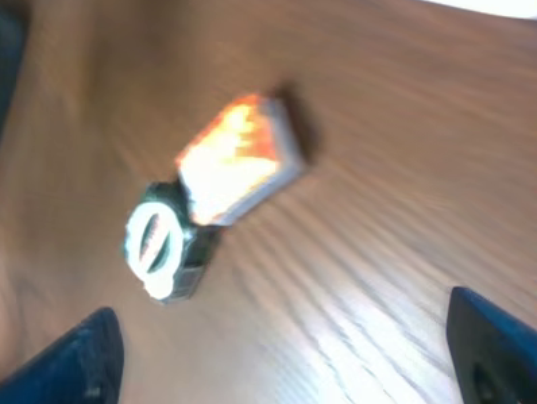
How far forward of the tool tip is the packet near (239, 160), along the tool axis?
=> 16.0cm.
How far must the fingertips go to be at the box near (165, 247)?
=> 21.5cm.
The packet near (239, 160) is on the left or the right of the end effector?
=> Left.
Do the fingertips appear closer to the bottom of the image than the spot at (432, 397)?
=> No.
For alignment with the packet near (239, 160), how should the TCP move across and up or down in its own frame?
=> 1.9cm left / 2.5cm down.
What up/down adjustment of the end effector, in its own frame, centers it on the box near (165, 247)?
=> 9.7cm down.
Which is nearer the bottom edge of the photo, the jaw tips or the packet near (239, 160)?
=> The jaw tips.
